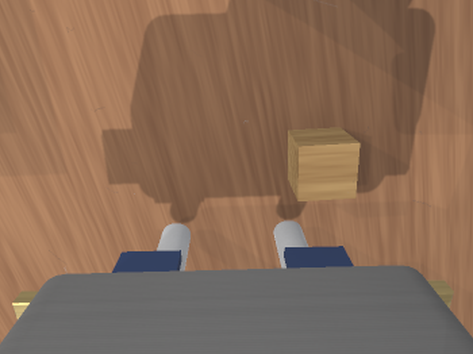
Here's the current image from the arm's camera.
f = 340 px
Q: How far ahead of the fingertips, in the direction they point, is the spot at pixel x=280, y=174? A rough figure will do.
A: 1 cm forward.
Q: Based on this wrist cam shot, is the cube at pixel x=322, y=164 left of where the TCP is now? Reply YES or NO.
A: NO.
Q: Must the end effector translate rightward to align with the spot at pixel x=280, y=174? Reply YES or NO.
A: YES.
